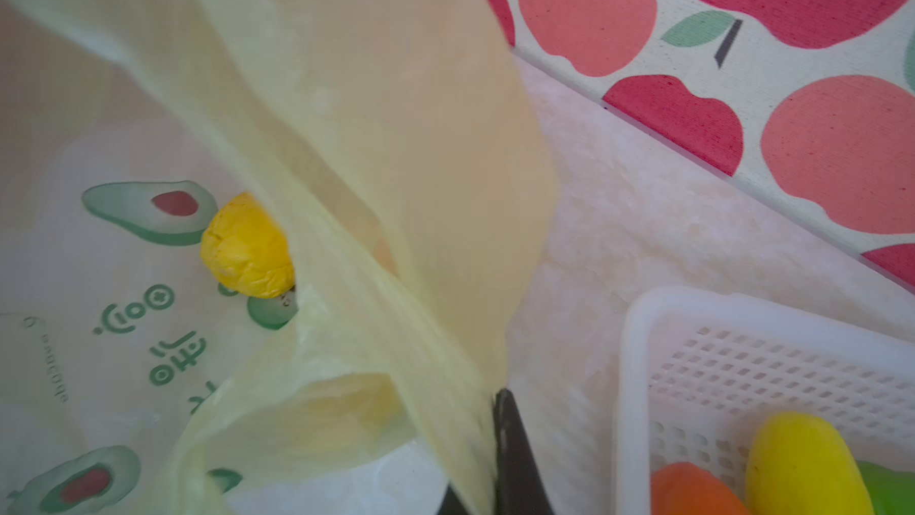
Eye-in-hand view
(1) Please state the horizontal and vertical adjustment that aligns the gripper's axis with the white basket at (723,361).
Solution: 0.145 metres right; 0.085 metres down
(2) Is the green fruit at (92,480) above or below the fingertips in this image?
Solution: below
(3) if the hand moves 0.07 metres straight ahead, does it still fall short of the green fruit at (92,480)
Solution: no
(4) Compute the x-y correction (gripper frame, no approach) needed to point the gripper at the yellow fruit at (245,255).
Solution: 0.161 metres left; 0.037 metres down
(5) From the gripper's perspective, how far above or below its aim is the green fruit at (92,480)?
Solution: 0.124 metres down
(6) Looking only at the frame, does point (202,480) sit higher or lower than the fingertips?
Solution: lower
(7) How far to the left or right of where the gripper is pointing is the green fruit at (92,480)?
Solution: 0.224 metres left
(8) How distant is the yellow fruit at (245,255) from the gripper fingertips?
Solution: 0.210 metres
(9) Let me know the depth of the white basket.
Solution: 0.212 metres
